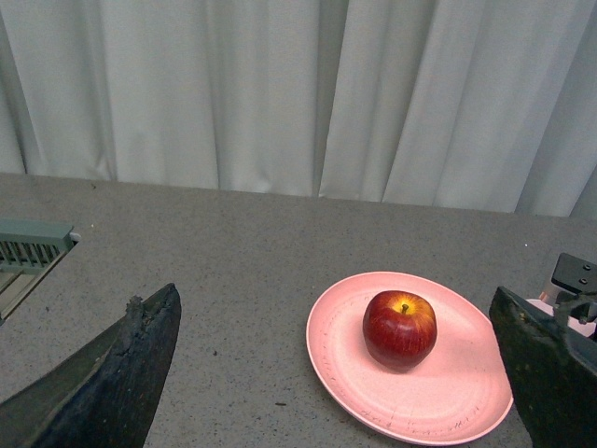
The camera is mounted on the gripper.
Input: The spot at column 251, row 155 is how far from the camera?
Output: roughly 72.3 cm
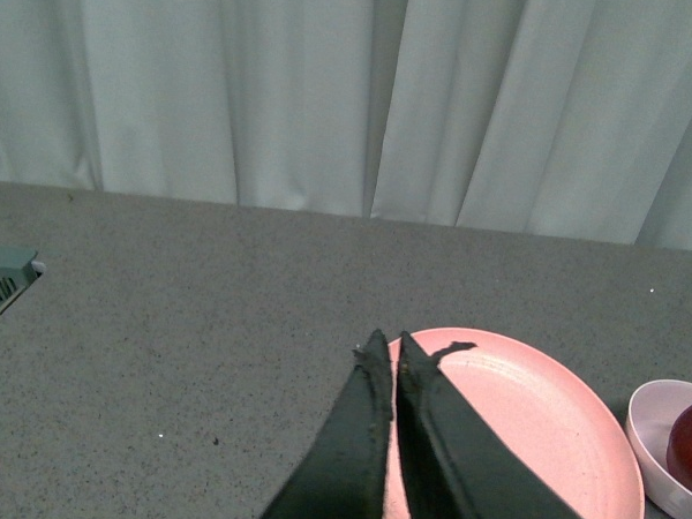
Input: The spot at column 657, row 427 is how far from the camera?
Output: roughly 40.5 cm
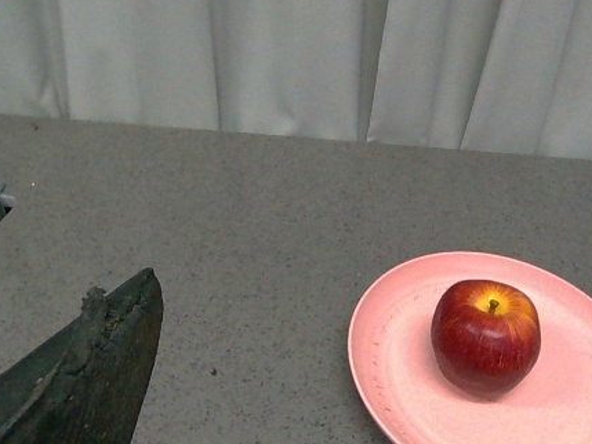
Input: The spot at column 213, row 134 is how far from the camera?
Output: roughly 76.0 cm
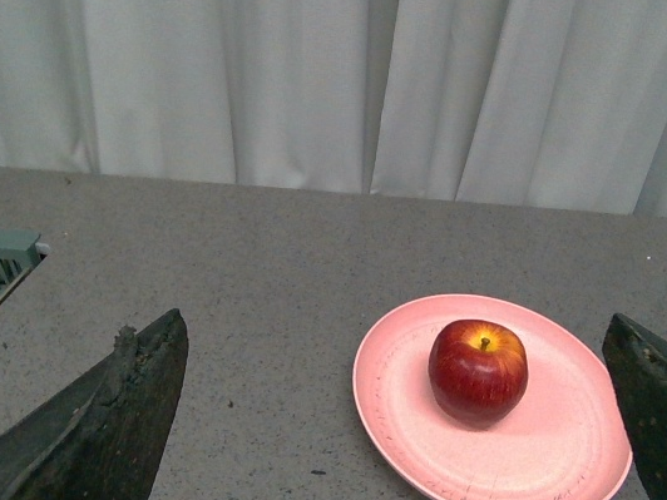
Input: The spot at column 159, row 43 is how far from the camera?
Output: roughly 65.2 cm
